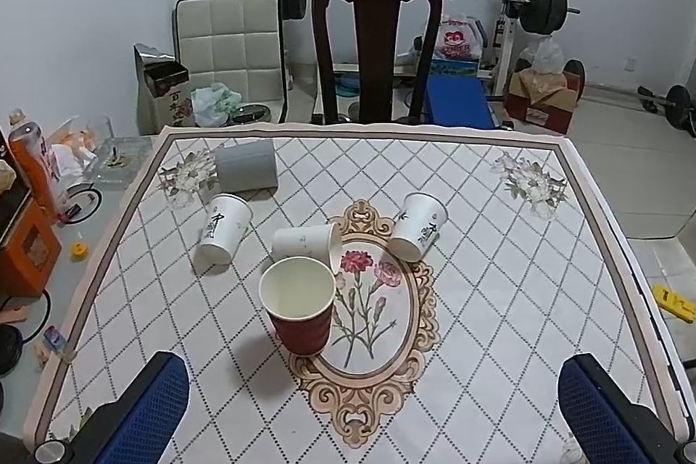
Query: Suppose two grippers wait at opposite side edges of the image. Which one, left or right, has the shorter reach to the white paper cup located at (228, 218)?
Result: left
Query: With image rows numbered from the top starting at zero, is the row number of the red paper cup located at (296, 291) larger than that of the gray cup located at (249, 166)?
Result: yes
